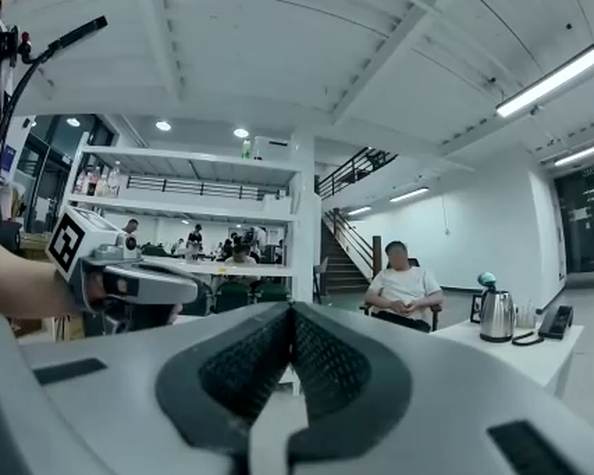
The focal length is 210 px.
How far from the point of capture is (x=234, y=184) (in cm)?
213.4

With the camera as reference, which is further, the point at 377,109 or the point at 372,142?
the point at 372,142

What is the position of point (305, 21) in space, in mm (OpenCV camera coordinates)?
(68, -1669, 1120)

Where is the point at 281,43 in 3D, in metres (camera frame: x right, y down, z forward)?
(-0.135, -1.661, 1.348)

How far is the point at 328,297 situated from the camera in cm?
427.7

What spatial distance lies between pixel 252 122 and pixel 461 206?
14.250 feet

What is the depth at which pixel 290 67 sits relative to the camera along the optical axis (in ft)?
5.358

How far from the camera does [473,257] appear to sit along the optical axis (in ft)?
11.489

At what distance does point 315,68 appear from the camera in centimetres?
163.5

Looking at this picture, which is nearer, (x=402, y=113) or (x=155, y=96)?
(x=155, y=96)

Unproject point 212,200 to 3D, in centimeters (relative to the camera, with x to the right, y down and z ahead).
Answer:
(-310.4, -128.7, 726.6)

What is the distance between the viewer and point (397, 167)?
159.50 inches

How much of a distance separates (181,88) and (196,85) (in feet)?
0.584

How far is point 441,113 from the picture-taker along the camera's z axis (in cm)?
208.6

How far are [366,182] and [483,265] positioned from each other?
3282 millimetres

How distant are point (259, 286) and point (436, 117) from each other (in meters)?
2.959

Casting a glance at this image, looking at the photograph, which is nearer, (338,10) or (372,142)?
(338,10)

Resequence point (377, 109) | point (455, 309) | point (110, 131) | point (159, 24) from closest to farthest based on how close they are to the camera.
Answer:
point (159, 24), point (377, 109), point (455, 309), point (110, 131)

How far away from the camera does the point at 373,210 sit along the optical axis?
635.1cm

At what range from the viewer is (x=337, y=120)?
2.232 meters

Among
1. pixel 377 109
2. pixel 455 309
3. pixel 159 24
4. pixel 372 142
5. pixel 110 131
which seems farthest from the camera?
pixel 110 131

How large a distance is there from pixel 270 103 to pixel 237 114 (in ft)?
1.417

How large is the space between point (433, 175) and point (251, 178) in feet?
14.115
